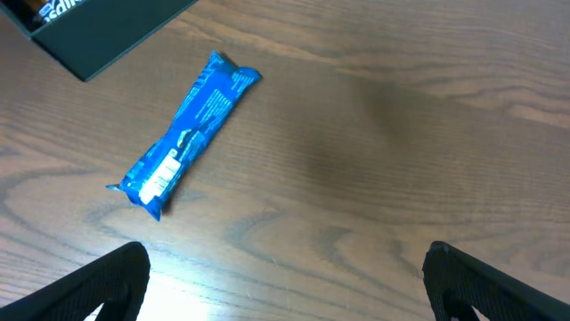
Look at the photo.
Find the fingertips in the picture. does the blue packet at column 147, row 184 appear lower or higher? higher
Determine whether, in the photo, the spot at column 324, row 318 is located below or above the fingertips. below
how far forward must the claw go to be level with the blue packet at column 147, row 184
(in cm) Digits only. 16.0
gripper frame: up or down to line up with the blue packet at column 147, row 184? down
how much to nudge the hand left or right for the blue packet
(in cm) 12.6 left
